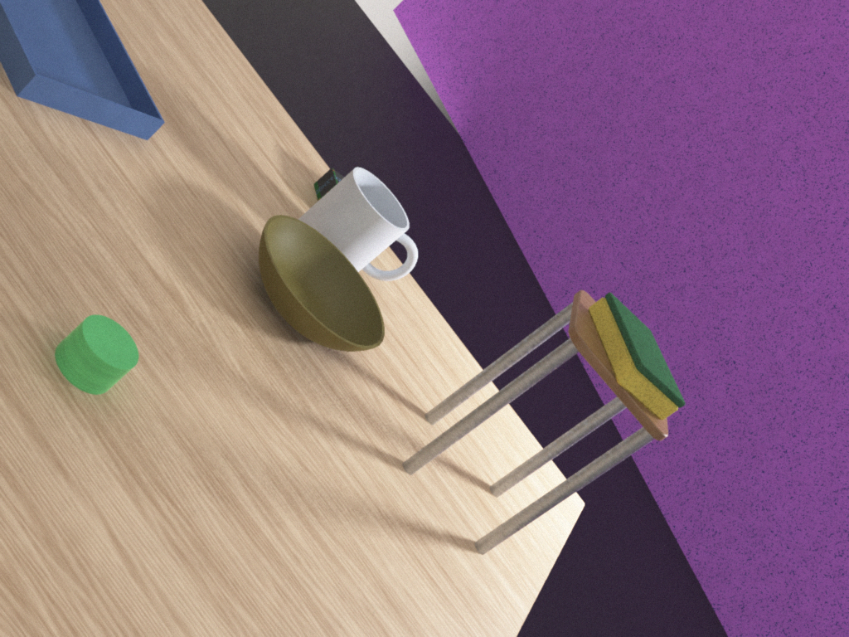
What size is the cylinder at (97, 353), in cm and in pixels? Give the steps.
Physical size ≈ 4.4 cm
Opposite edges: (69, 381), (123, 329)
Apparent size = √((123 - 69)² + (381 - 329)²) = 75 px
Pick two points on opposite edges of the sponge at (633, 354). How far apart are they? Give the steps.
Physical size ≈ 10.9 cm
Opposite edges: (605, 296), (663, 418)
Apparent size = √((663 - 605)² + (418 - 296)²) = 135 px
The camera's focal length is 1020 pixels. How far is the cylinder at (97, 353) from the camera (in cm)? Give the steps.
Depth = focal length · physical size / apparent size = 1020 · 4.4 / 75 = 59.8 cm
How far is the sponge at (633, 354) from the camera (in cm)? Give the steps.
Depth = focal length · physical size / apparent size = 1020 · 10.9 / 135 = 82.4 cm
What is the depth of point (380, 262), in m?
1.088
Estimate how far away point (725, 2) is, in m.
4.697
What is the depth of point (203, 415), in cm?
66.6
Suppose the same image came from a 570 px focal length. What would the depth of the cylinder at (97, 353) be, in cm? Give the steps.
Depth = focal length · physical size / apparent size = 570 · 4.4 / 75 = 33.4 cm
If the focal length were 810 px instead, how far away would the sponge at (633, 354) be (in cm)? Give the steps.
Depth = focal length · physical size / apparent size = 810 · 10.9 / 135 = 65.4 cm
